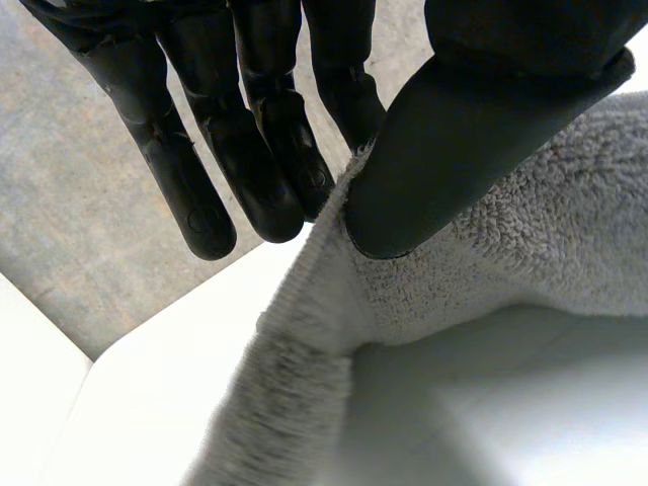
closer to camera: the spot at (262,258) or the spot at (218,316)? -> Looks like the spot at (218,316).
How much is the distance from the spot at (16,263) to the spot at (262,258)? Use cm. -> Around 38.8 centimetres.
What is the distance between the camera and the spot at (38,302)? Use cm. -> Around 64.7 centimetres.
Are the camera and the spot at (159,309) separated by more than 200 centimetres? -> No.
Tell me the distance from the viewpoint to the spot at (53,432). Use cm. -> 50.6 centimetres.
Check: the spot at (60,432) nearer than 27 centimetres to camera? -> No.
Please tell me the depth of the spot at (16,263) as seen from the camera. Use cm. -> 62.5 centimetres.
